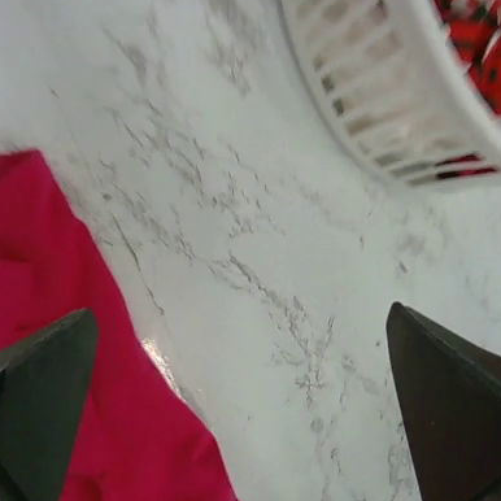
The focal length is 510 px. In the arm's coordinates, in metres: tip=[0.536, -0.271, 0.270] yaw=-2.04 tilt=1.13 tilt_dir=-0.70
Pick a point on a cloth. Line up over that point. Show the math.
Cloth: pixel (5, 260)
Going straight down, the gripper lands at: (97, 341)
Error right in the image ≈ -0.063 m
Error up in the image ≈ 0.050 m
Image right, in the arm's axes = (cos(yaw), sin(yaw)) = (cos(-2.04), sin(-2.04)) = (-0.452, -0.892)
Image up, in the arm's axes = (-sin(yaw), cos(yaw)) = (0.892, -0.452)
Move = error right · image right + error up · image up = -0.063 · (-0.452, -0.892) + 0.050 · (0.892, -0.452) = (0.073, 0.034) m
Goal = tip + move = (0.536, -0.271) + (0.073, 0.034) = (0.609, -0.237) m
Length of the move = √(0.073² + 0.034²) = 0.081 m
Lined up before moving (within 0.02 m)? 0.081 ≥ 0.02, so no
